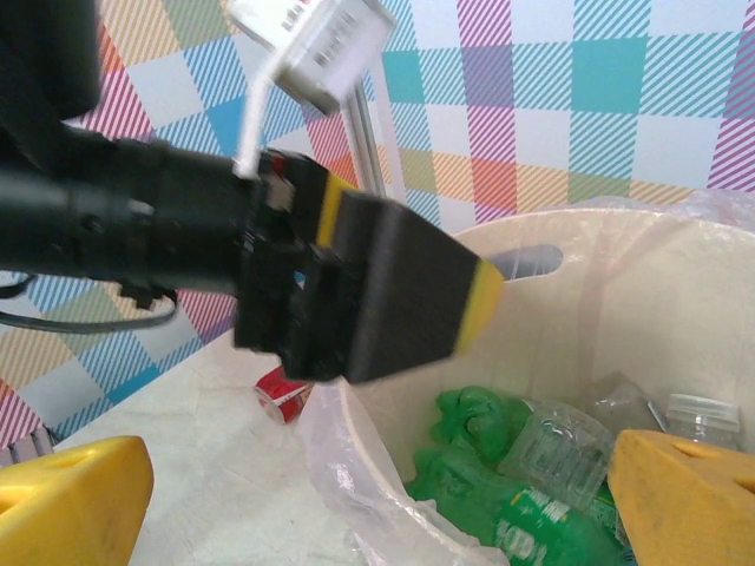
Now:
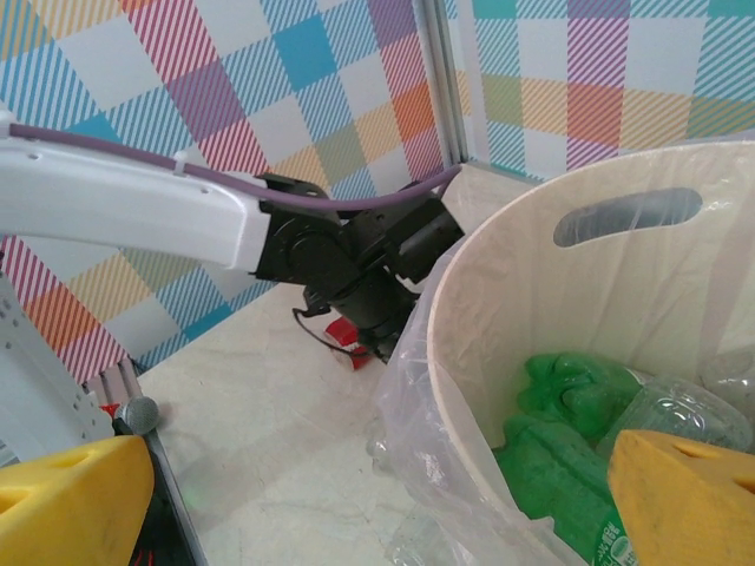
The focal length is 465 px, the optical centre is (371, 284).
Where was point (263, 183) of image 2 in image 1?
moved
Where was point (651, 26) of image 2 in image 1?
[531, 115]
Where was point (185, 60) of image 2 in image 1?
[120, 130]
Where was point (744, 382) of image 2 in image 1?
[611, 403]
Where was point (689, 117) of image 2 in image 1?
[568, 188]
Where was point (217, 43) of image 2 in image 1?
[152, 116]
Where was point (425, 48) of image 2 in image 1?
[348, 125]
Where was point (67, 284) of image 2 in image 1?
out of view
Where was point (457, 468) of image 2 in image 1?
[361, 471]
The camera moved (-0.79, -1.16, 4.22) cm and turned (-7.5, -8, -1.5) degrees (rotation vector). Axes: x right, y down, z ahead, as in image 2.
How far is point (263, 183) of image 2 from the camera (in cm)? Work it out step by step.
In image 1: it moved, so can't triangulate
Estimated depth ≈ 33.8 cm
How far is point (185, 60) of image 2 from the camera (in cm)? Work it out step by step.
In image 1: (120, 130)
Lens distortion: small
With the camera's turn undone = (120, 130) rotated by (7.5, 8, 1.5) degrees = (193, 66)
Parallax in x = 193 - 185 = 8 px, too small to triangulate
Estimated depth ≈ 62.5 cm
